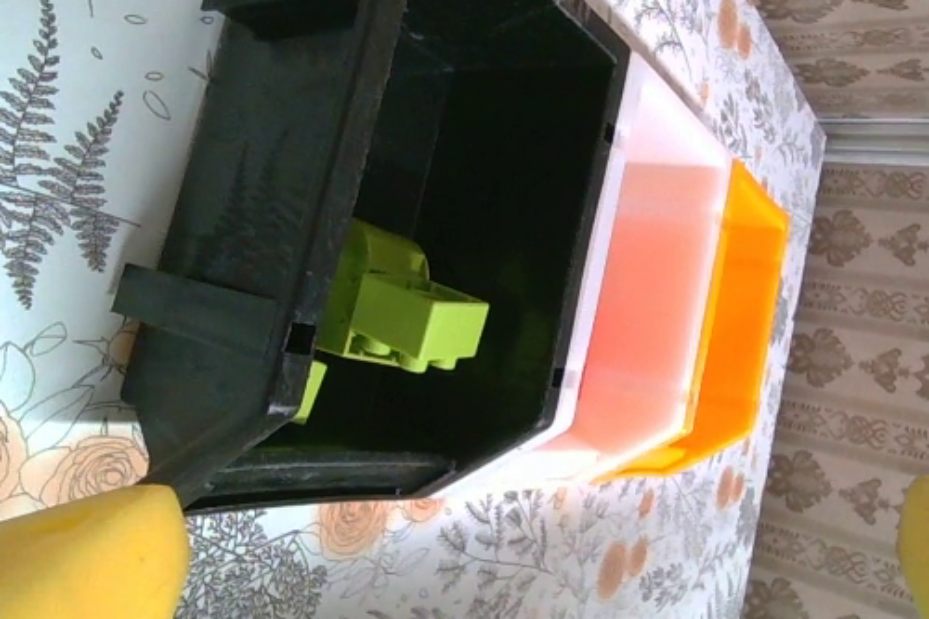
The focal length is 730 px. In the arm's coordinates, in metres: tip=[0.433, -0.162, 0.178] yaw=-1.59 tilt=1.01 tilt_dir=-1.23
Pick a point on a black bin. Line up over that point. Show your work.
Black bin: pixel (300, 173)
Spot straight below the gripper: (18, 341)
Gap right in the picture: about 0.040 m
Gap up in the picture: about 0.041 m
Picture right, in the arm's axes = (cos(yaw), sin(yaw)) = (cos(-1.59), sin(-1.59)) = (-0.019, -1.000)
Picture up, in the arm's axes = (-sin(yaw), cos(yaw)) = (1.000, -0.019)
Move = gap right * picture right + gap up * picture up = 0.040 * (-0.019, -1.000) + 0.041 * (1.000, -0.019) = (0.040, -0.041) m
Goal = tip + move = (0.433, -0.162) + (0.040, -0.041) = (0.473, -0.203) m
Length of the move = sqrt(0.040^2 + (-0.041)^2) = 0.057 m
Lined up before the move (within 0.02 m)? 0.057 >= 0.02, so no
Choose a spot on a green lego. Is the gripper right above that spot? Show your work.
Green lego: pixel (404, 315)
Spot straight below the gripper: (18, 341)
Gap right in the picture: about 0.088 m
Gap up in the picture: about -0.005 m, ignoring height (the point only appears above the landing spot because of the viewpoint)
Picture right, in the arm's axes = (cos(yaw), sin(yaw)) = (cos(-1.59), sin(-1.59)) = (-0.019, -1.000)
Picture up, in the arm's axes = (-sin(yaw), cos(yaw)) = (1.000, -0.019)
Move = gap right * picture right + gap up * picture up = 0.088 * (-0.019, -1.000) + (-0.005) * (1.000, -0.019) = (-0.007, -0.088) m
Goal = tip + move = (0.433, -0.162) + (-0.007, -0.088) = (0.426, -0.250) m
Length of the move = sqrt((-0.007)^2 + (-0.088)^2) = 0.088 m
Lined up (within 0.02 m)? 0.088 >= 0.02, so no
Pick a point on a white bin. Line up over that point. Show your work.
White bin: pixel (664, 285)
Spot straight below the gripper: (18, 341)
Gap right in the picture: about 0.258 m
Gap up in the picture: about -0.025 m, ignoring height (the point only appears above the landing spot because of the viewpoint)
Picture right, in the arm's axes = (cos(yaw), sin(yaw)) = (cos(-1.59), sin(-1.59)) = (-0.019, -1.000)
Picture up, in the arm's axes = (-sin(yaw), cos(yaw)) = (1.000, -0.019)
Move = gap right * picture right + gap up * picture up = 0.258 * (-0.019, -1.000) + (-0.025) * (1.000, -0.019) = (-0.030, -0.258) m
Goal = tip + move = (0.433, -0.162) + (-0.030, -0.258) = (0.403, -0.420) m
Length of the move = sqrt((-0.030)^2 + (-0.258)^2) = 0.260 m
Lined up before the move (within 0.02 m)? 0.260 >= 0.02, so no
